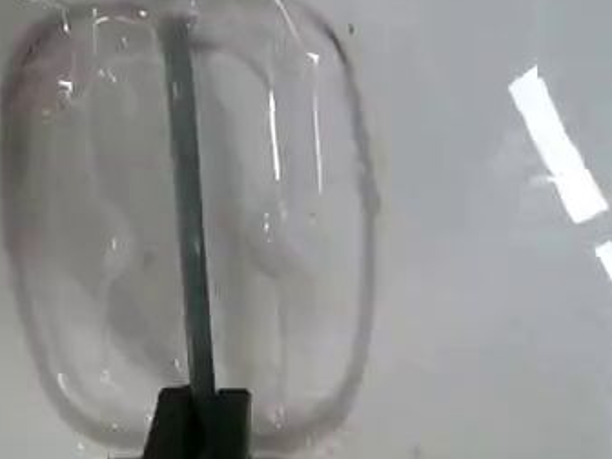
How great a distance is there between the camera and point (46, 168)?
165 mm

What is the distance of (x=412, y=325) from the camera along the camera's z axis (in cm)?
18.5

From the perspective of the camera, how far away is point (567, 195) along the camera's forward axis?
0.18 m

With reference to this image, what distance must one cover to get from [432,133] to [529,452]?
9.0cm

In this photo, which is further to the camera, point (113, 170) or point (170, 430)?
point (113, 170)

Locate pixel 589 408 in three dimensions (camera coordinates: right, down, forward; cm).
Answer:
(7.5, 4.7, 19.8)

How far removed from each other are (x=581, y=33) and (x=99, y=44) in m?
0.12

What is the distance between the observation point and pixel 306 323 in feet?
0.59

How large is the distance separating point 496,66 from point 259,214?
0.221 ft

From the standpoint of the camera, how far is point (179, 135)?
16.4cm

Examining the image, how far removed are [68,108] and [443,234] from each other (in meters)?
0.10

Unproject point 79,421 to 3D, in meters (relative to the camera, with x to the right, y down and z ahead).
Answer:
(-0.058, 0.049, 0.179)

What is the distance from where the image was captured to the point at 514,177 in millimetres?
181

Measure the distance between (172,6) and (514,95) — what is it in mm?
85

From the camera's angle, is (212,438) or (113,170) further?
(113,170)

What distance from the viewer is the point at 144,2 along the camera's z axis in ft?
0.52

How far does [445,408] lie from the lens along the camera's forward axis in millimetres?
190

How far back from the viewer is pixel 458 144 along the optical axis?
176 millimetres

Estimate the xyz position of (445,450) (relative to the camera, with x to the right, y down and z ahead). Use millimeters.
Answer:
(36, 57, 192)

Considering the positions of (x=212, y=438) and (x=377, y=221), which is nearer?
(x=212, y=438)
